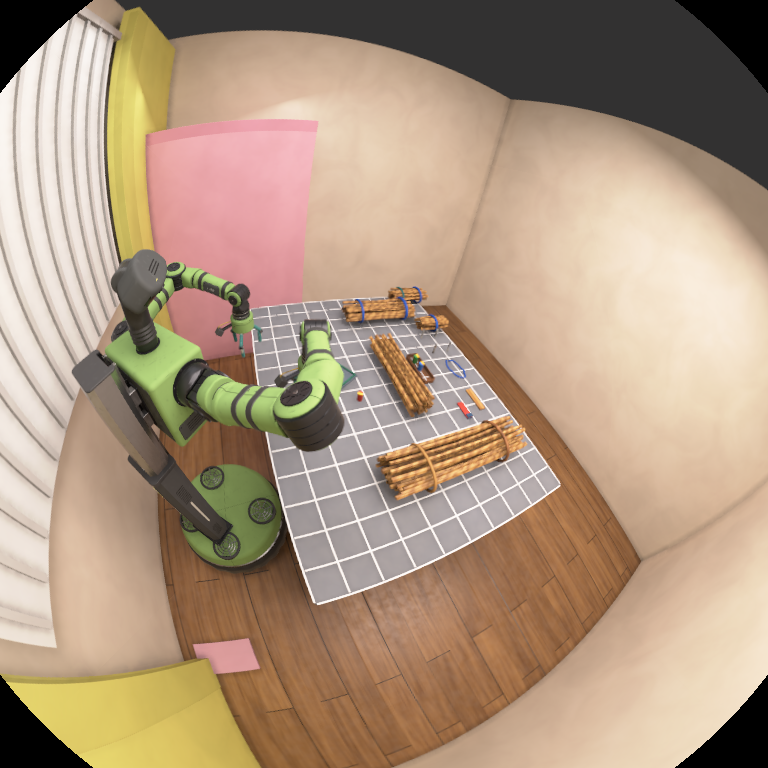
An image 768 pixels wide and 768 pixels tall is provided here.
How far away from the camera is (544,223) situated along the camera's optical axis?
1946 millimetres

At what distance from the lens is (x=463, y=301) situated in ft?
10.33

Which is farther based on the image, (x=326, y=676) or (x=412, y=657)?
(x=412, y=657)

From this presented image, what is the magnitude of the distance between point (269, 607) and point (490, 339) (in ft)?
9.62

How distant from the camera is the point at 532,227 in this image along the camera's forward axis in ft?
6.79

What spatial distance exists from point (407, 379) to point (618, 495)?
2.09m

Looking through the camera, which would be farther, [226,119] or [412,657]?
[226,119]

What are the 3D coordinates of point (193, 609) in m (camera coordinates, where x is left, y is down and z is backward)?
(0.953, 1.129, -0.914)

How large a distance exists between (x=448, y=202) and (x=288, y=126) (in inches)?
69.55

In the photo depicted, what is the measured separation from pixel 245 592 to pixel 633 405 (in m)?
2.70

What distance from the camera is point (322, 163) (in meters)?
1.78

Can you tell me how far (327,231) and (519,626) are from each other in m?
3.19

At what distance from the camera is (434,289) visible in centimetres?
321.2

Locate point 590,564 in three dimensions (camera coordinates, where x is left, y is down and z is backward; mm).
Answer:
(-1458, 1275, -1401)

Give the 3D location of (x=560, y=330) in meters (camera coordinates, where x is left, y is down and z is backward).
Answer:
(-1.470, -0.446, -2.084)

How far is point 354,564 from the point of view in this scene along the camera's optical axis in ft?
2.27

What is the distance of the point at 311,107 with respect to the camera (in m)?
1.39

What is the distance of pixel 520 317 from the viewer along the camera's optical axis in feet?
8.06

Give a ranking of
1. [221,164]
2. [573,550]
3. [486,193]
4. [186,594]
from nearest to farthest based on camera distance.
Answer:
[186,594] → [221,164] → [573,550] → [486,193]

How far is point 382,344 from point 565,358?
172.6 cm

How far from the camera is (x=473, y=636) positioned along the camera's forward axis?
1077 millimetres

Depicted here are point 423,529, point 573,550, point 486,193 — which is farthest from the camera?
point 486,193

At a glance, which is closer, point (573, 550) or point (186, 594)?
point (186, 594)
